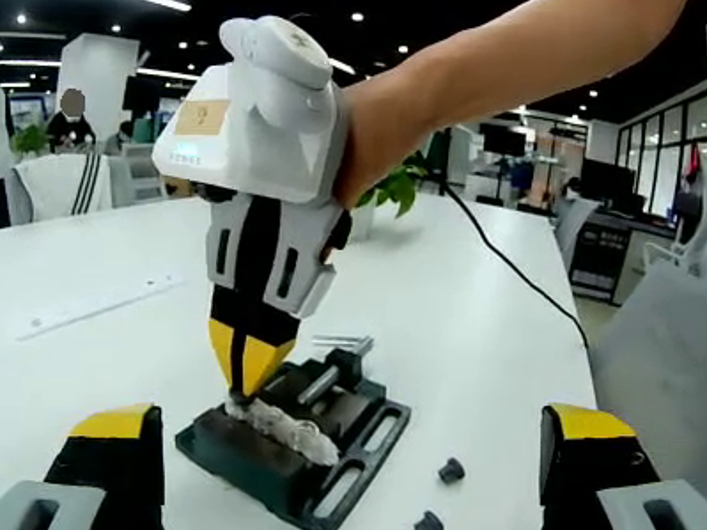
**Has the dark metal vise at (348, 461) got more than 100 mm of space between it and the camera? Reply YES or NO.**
YES

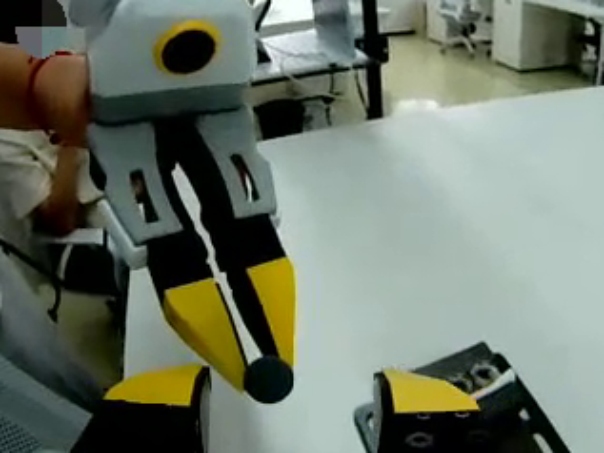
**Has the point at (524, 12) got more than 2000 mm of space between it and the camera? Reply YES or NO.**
YES

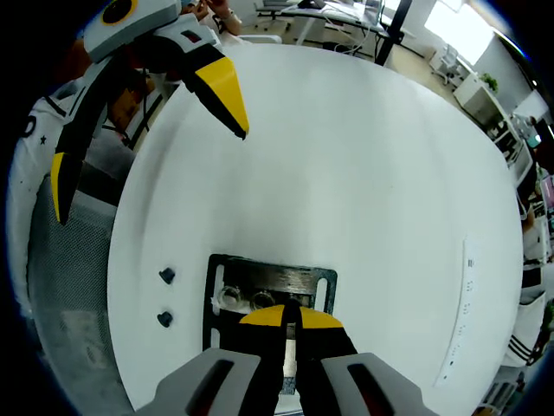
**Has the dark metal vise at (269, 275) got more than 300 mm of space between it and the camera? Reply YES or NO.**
NO

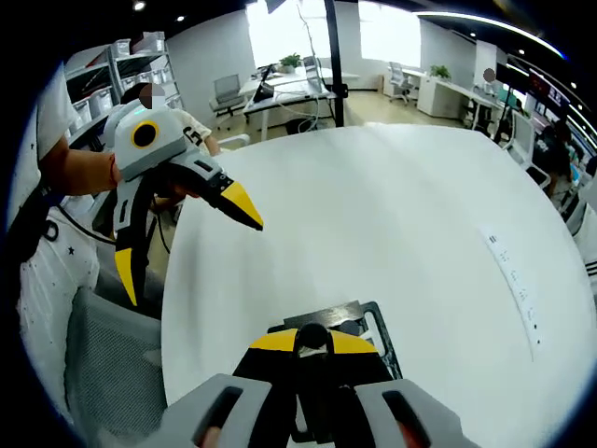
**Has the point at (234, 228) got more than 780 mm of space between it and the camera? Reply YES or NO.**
NO

